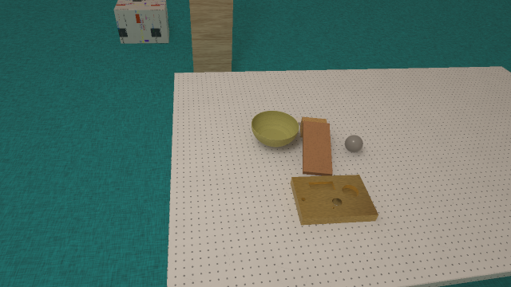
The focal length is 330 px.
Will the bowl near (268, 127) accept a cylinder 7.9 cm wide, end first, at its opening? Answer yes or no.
yes
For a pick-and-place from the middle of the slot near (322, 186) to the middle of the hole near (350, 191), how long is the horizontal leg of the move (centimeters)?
7.8
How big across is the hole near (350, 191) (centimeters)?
4.5
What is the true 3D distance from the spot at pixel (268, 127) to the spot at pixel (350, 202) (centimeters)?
38.1
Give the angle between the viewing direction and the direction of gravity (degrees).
49
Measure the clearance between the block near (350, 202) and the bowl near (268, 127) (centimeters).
12.4
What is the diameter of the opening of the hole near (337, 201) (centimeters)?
2.6
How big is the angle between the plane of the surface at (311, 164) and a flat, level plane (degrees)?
14
